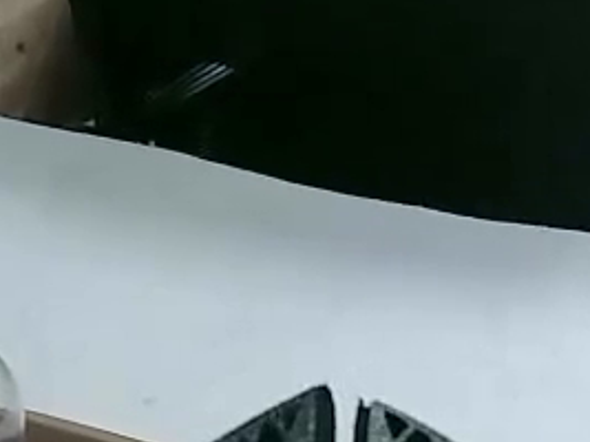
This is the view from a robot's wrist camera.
Quick one: depth of the point at (120, 241)? No need to be exact. -> 42cm.
Depth order question: does the point at (107, 82) come after the point at (345, 303) going away from the camera? -> Yes.
camera to the point at (339, 297) distance pls
No need to be exact. -> 40cm.
What is the depth value of the point at (524, 43)? No need to be exact. -> 50cm.
camera to the point at (122, 162) distance pls
No need to be exact. -> 49cm.
The point at (202, 127): more than 88cm from the lens or not? -> No.
what's the real distance the point at (345, 303) to the point at (122, 162)
No need to be exact. -> 15cm.
